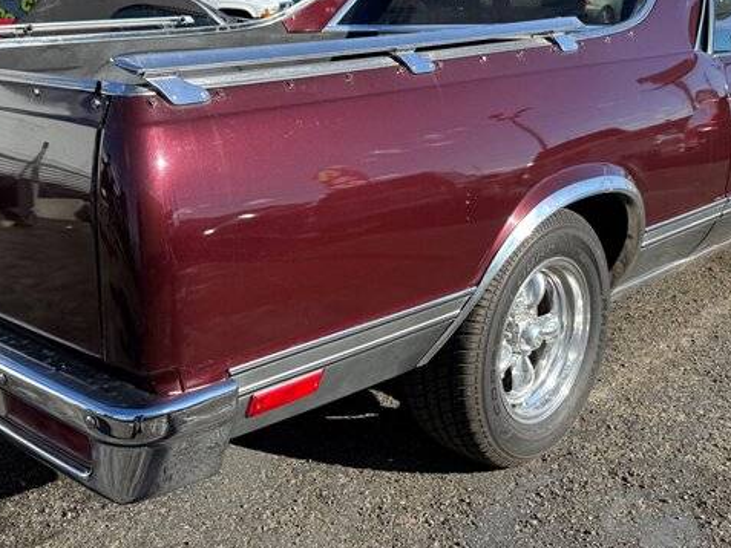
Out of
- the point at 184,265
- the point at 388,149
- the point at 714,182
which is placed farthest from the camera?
the point at 714,182

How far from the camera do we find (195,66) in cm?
191

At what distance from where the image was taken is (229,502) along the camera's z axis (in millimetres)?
2824

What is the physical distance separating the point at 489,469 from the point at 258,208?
1459 millimetres

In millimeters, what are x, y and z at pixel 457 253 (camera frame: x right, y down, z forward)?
(247, -57, 2427)

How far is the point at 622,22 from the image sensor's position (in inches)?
128

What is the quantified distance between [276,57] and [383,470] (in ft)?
5.00

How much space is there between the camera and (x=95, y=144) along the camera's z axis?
185cm

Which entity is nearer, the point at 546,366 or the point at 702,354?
the point at 546,366

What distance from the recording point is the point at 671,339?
406cm

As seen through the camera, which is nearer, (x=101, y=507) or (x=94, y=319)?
(x=94, y=319)

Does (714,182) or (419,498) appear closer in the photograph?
(419,498)

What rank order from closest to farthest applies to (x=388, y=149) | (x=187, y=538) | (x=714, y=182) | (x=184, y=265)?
(x=184, y=265) < (x=388, y=149) < (x=187, y=538) < (x=714, y=182)

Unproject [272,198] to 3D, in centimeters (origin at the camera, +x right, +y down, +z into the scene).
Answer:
(-21, -17, 197)

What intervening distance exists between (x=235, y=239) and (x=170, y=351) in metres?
0.27

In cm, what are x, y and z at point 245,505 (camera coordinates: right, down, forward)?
(-37, 71, 280)

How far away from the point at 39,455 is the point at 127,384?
32 centimetres

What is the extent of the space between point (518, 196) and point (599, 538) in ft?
3.32

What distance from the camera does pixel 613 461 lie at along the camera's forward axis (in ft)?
10.1

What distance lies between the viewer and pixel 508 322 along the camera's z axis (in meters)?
2.80

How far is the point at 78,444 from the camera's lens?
1.98 meters

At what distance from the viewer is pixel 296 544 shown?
262 centimetres

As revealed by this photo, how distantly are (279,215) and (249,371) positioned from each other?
359 millimetres
